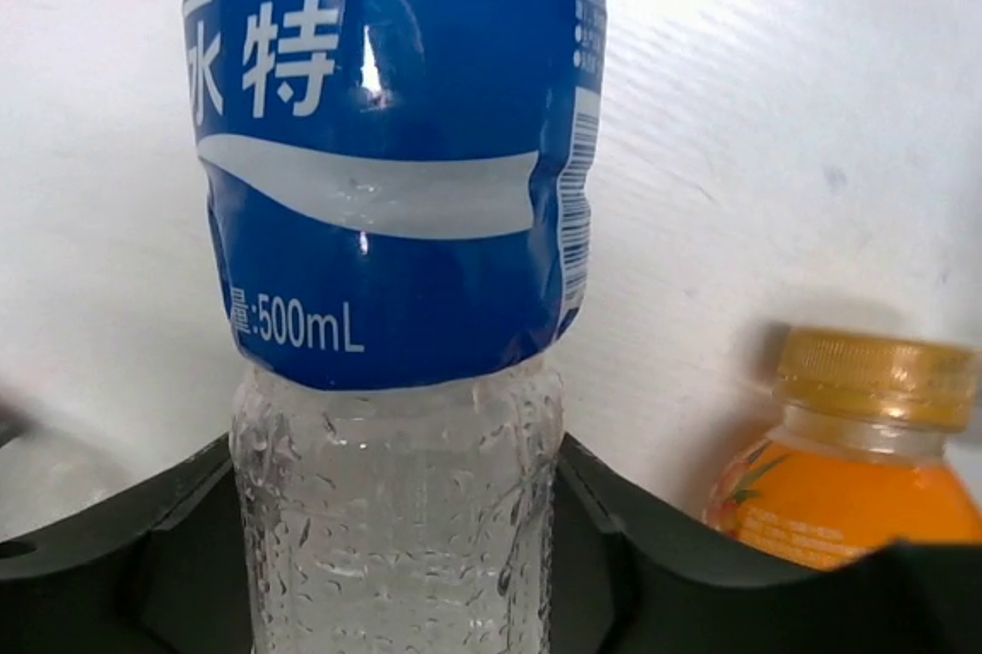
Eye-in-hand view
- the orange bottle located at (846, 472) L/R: right
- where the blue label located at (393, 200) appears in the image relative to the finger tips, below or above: above
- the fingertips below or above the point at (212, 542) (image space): above
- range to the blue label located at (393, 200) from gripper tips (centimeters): 7
